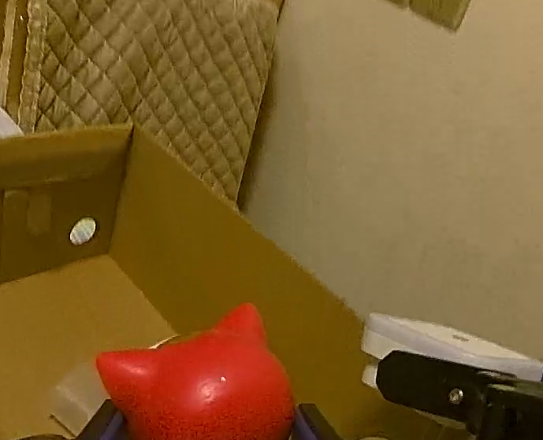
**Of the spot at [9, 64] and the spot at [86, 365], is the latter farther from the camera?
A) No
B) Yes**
A

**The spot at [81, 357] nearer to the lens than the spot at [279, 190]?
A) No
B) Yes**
B

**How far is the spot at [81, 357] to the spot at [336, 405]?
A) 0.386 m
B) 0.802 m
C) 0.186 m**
C

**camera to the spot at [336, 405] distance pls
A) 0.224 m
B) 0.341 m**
B

